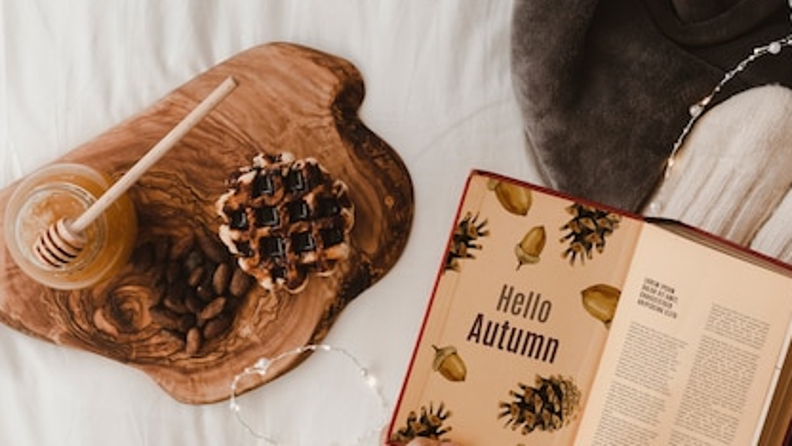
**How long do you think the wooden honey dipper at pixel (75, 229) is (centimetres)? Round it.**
around 18 cm

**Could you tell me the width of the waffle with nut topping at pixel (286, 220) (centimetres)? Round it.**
around 10 cm

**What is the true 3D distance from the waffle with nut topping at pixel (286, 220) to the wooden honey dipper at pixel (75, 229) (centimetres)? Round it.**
around 14 cm

